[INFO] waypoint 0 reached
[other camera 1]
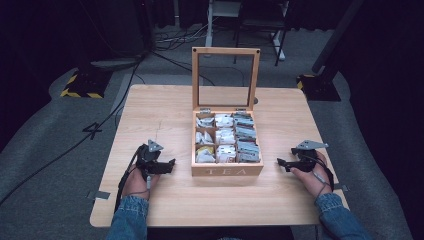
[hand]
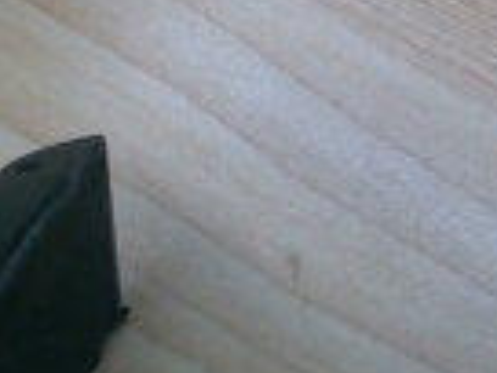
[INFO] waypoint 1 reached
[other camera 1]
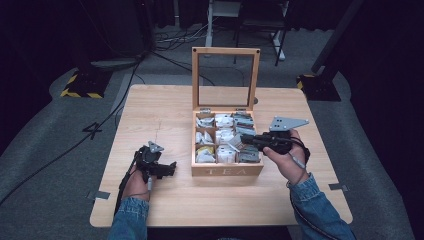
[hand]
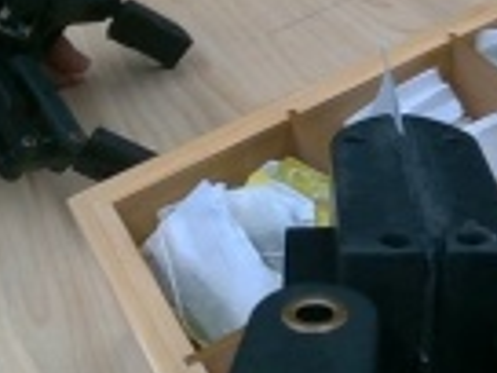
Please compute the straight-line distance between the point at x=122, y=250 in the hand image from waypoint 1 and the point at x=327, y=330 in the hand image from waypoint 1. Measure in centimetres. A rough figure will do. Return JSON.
{"value_cm": 18}
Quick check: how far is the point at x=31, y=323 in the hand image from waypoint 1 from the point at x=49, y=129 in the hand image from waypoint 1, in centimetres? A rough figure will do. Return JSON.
{"value_cm": 8}
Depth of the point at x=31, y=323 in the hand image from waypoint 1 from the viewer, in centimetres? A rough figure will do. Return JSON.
{"value_cm": 33}
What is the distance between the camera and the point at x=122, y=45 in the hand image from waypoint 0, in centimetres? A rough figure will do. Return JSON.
{"value_cm": 13}
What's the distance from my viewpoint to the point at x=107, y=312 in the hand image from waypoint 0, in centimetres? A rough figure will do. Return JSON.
{"value_cm": 10}
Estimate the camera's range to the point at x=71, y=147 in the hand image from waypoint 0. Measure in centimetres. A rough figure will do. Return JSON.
{"value_cm": 9}
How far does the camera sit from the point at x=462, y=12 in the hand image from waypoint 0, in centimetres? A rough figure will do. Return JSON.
{"value_cm": 12}
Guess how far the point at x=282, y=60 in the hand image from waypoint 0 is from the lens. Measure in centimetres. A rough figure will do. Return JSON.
{"value_cm": 12}
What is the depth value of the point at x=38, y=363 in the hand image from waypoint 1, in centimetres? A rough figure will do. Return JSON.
{"value_cm": 31}
